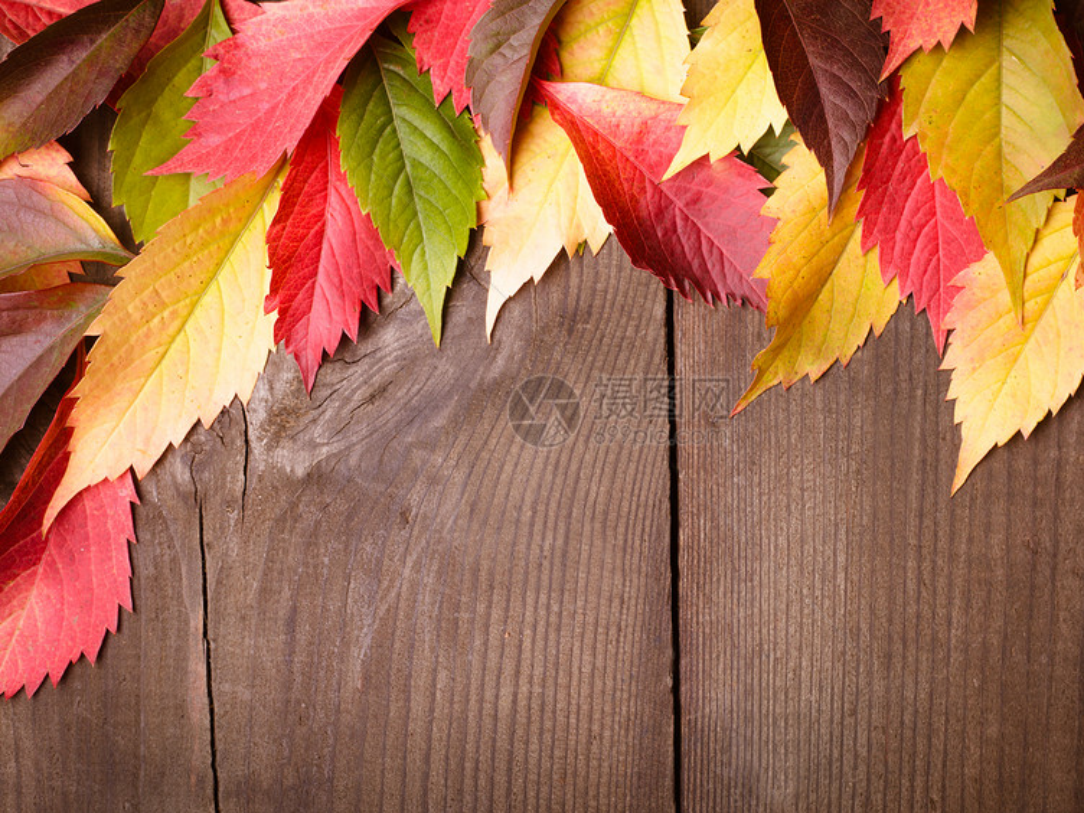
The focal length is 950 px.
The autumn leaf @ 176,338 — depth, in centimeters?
27.5 cm
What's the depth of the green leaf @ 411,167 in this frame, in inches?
10.5 in
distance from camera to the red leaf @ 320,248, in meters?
0.275 m
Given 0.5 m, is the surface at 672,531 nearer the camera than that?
yes
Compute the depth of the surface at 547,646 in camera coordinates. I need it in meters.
0.293 m
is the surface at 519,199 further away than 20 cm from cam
yes
